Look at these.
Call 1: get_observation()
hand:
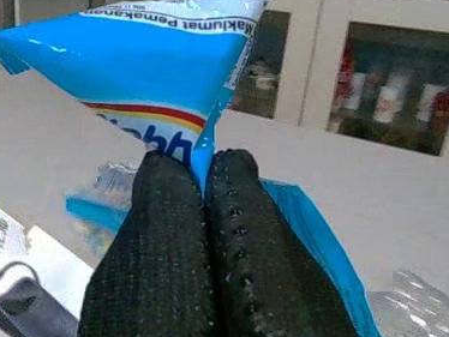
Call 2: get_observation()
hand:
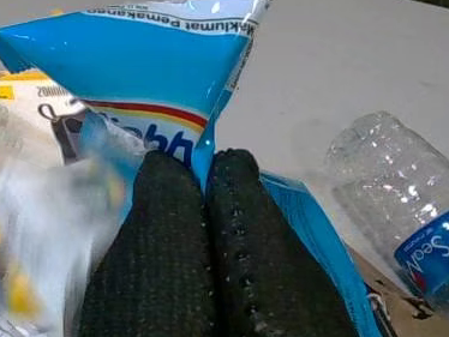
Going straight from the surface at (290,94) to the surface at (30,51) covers 0.294 m.
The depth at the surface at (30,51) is 0.092 m.
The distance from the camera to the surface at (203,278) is 0.064 m.
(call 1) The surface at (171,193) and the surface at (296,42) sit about 1.101 m from each other.
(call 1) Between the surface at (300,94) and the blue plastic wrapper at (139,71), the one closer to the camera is the blue plastic wrapper at (139,71).
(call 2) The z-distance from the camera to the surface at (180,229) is 0.069 m.
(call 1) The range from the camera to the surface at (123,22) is 0.097 m.
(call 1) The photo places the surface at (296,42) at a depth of 1.131 m.
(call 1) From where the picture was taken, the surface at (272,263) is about 0.066 m away.
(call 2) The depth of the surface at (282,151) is 0.313 m.
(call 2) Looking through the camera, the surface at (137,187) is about 0.089 m away.
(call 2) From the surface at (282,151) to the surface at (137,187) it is 0.230 m.
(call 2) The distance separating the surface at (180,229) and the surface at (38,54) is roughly 0.050 m.
